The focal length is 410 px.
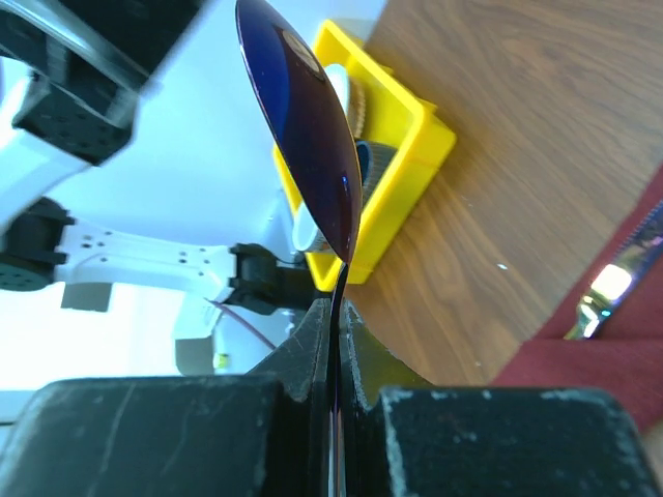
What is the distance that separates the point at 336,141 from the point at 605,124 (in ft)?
0.899

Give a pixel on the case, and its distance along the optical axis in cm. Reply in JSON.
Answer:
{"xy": [612, 364], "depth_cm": 24.0}

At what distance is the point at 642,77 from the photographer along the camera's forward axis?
276 millimetres

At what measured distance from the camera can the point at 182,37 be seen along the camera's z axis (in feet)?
0.548

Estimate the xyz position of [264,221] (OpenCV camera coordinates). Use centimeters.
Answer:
(-16.5, -7.5, 89.8)

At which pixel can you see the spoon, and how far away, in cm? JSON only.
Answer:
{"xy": [308, 155], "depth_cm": 10.0}

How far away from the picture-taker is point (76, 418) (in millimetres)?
32

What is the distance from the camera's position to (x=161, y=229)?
84.8cm

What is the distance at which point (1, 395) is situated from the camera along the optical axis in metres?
1.245

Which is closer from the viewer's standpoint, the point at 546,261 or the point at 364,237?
the point at 546,261

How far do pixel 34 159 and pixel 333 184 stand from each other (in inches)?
11.31

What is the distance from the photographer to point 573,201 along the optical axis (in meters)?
0.306

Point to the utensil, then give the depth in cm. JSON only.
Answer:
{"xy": [612, 286], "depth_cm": 26.1}

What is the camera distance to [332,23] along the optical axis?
611 millimetres

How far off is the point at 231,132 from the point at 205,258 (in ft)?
1.014

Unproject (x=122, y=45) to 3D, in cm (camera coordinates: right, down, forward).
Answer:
(-8.8, -8.5, 16.3)

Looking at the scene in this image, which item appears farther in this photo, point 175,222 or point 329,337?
point 175,222

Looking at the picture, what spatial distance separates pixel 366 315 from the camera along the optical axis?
20.57 inches

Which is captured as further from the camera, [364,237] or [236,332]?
[236,332]

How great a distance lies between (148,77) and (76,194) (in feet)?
2.291
